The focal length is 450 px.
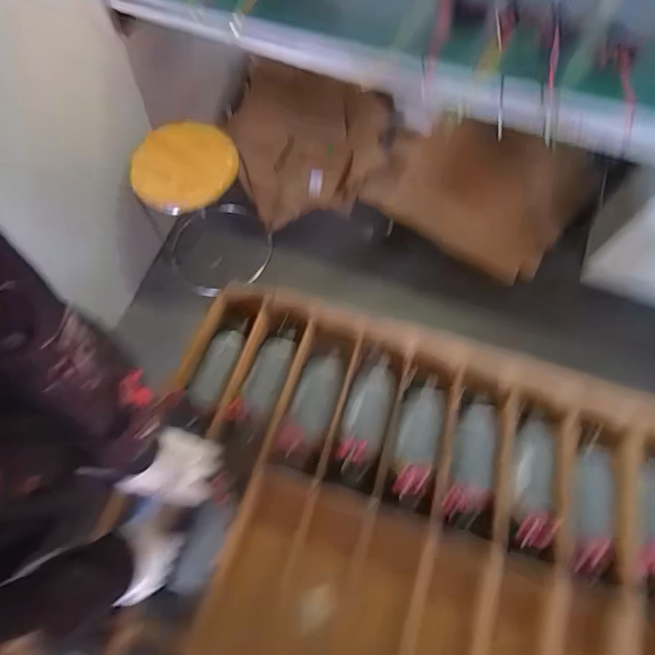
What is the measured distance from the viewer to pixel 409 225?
1699mm

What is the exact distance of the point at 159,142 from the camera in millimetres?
1214

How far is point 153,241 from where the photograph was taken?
4.759 feet

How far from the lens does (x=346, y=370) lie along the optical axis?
2.501 ft

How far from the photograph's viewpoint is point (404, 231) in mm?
1703

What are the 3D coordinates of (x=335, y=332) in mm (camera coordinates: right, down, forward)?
(14, 8, 792)

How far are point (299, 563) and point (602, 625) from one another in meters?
0.44

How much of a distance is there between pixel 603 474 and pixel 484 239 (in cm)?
108.4

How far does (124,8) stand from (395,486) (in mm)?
1253

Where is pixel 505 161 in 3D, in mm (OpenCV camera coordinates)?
(621, -581, 1581)

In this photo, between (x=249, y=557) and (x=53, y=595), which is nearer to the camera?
(x=53, y=595)

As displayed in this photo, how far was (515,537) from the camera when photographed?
0.67 m

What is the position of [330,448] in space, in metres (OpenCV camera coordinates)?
(0.004, 0.189, 0.707)

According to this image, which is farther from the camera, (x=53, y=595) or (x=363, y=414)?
(x=363, y=414)

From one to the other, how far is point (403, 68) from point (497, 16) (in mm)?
197

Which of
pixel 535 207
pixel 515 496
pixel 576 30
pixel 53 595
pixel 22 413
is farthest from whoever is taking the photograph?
pixel 535 207

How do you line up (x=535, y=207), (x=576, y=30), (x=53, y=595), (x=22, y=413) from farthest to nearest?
(x=535, y=207) > (x=576, y=30) > (x=53, y=595) > (x=22, y=413)

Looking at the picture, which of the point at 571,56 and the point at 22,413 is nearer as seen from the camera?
the point at 22,413

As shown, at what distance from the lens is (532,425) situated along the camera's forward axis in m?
0.75

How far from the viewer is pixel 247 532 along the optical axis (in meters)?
0.76

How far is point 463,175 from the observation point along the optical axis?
1.63 metres

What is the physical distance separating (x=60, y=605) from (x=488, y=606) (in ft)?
1.76

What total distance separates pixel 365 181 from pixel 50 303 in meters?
1.46
